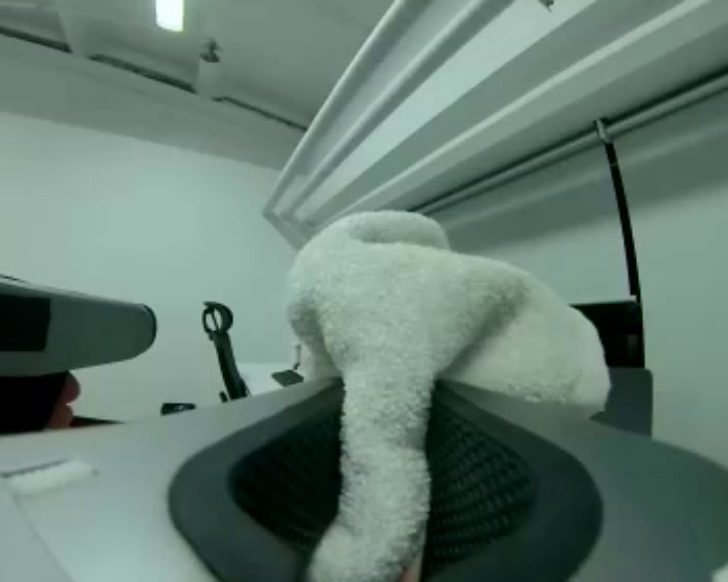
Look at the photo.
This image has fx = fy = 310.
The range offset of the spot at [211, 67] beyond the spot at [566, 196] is 3 feet.
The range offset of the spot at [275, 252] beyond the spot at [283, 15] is 3 feet.
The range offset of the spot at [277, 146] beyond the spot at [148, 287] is 2 feet.
